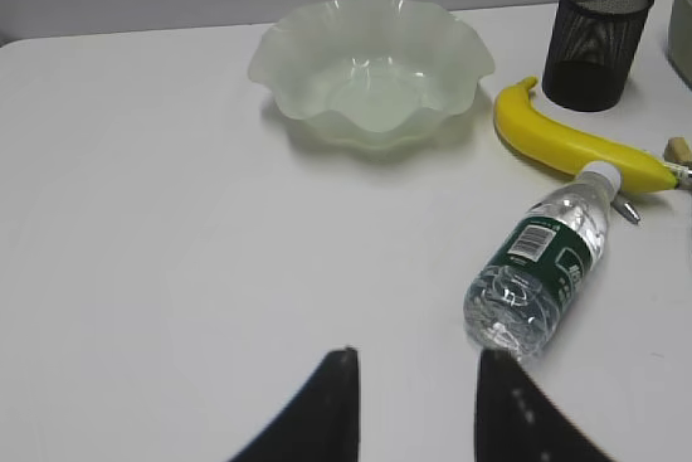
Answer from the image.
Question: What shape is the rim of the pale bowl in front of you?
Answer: Wavy and scalloped

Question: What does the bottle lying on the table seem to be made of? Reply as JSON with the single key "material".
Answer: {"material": "plastic"}

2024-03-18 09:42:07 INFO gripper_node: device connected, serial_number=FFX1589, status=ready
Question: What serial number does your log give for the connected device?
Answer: The log gives the serial number as FFX1589.

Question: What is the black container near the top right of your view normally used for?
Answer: It is normally used for holding pens and pencils on a desk.

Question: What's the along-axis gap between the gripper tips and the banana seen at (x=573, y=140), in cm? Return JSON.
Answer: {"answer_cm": 39.2}

